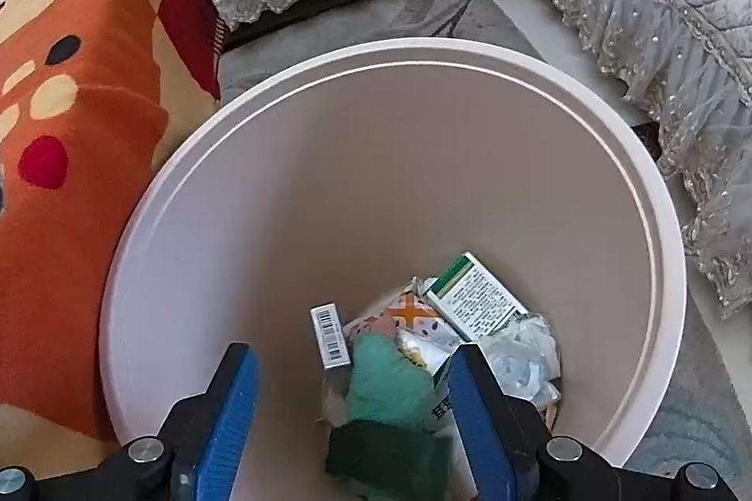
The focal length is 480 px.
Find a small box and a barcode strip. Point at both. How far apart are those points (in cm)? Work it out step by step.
Small box: at (477, 295), depth ≈ 37.5 cm
Barcode strip: at (330, 333), depth ≈ 32.5 cm
Offset in the image plane ≈ 11.8 cm
Depth offset = 37.5 - 32.5 = 5.0 cm
Distance = √(offset in the image plane² + depth offset²) = √(11.8² + 5.0²) = 12.8 cm
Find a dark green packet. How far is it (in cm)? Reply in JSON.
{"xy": [391, 453], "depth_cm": 29.3}
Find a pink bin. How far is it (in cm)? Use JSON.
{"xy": [262, 181], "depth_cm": 30.0}
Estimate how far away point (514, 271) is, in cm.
36.8
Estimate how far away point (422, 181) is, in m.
0.328
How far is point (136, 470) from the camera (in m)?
0.070
